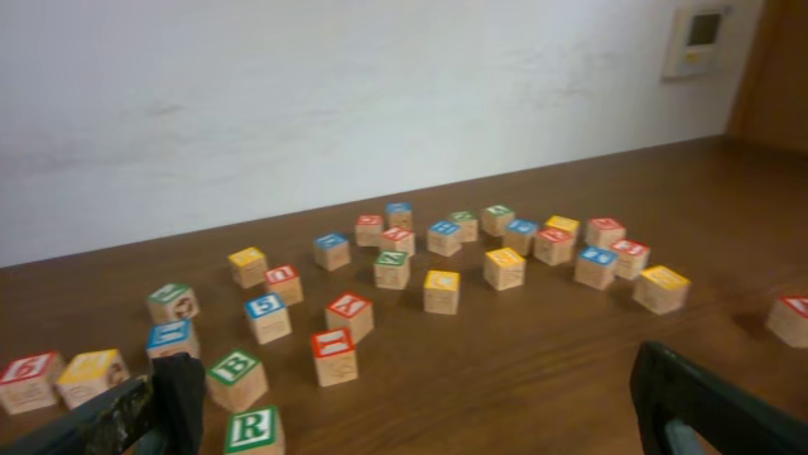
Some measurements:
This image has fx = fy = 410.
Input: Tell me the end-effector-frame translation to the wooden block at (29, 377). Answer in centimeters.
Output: The gripper should go 28.2 cm to the left, 16.3 cm down and 15.4 cm forward.
